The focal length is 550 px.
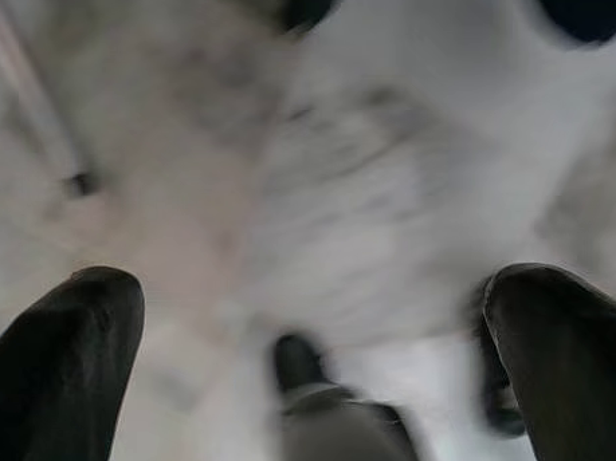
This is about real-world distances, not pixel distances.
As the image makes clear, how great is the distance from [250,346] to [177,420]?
0.12 metres

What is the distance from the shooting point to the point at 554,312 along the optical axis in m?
0.08

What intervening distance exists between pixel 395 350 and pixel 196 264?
9.95 inches

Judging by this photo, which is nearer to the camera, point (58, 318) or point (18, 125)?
point (58, 318)

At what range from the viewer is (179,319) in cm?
62.3

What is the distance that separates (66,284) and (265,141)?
562 millimetres

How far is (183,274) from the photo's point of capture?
2.048 feet

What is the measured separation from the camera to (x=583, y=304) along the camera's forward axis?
0.08 meters

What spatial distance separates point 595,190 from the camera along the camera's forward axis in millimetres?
663

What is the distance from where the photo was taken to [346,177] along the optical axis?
0.64 meters

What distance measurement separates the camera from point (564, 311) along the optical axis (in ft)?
0.27

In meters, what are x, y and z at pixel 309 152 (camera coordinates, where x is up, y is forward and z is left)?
(0.091, 0.639, -0.001)

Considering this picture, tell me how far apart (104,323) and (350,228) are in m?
0.56

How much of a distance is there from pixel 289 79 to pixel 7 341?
60.3 cm

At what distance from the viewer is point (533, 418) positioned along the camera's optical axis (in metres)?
0.09

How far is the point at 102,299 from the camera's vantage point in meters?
0.08

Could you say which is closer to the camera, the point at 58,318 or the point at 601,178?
the point at 58,318

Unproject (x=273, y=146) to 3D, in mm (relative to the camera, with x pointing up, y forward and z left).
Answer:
(97, 636, 41)

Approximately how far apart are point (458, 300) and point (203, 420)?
0.33 metres

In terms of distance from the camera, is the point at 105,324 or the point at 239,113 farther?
the point at 239,113

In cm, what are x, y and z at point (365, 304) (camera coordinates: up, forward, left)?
(-8.8, 63.7, -6.7)
